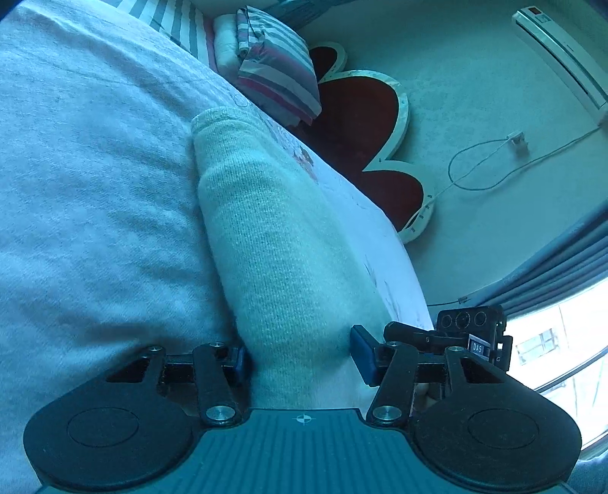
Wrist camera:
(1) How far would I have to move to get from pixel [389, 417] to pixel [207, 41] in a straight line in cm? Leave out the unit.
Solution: 146.9
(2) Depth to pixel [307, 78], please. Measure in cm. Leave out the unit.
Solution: 111.5
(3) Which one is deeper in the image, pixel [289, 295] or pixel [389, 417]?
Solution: pixel [289, 295]
